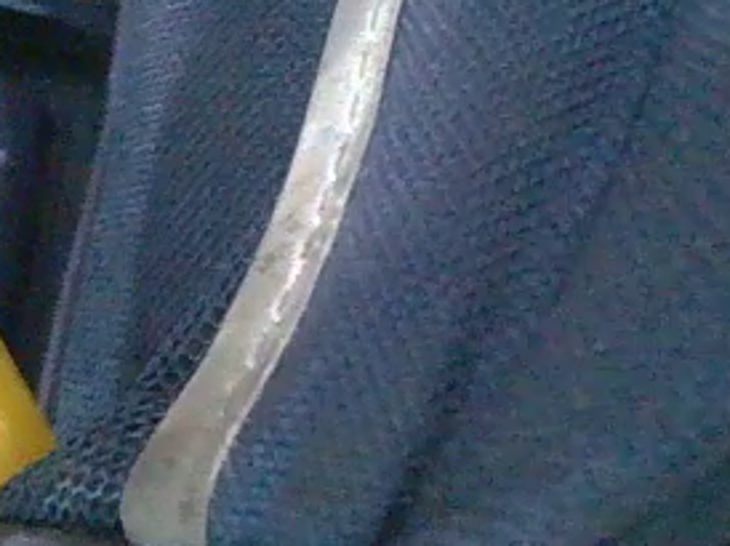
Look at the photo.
Query: How far does the camera sit from the surface at (163,539)? A rough figure will do.
Result: Roughly 8 cm.
Query: In this image, which is closer: the surface at (9,182) or the surface at (65,520)?
Result: The surface at (65,520).
Query: Check whether the distance from the camera to the surface at (19,302) exceeds 9 cm.
Result: Yep.
Query: What's the camera's distance to the surface at (65,73)? A rough figure will do.
Result: Roughly 18 cm.
Query: Estimate the real-world distance between the surface at (65,520) and the surface at (9,182). A rough figure will do.
Result: Roughly 10 cm.
Query: Find the distance between the surface at (65,73) and the surface at (163,539). A rough figure will do.
Result: Roughly 13 cm.
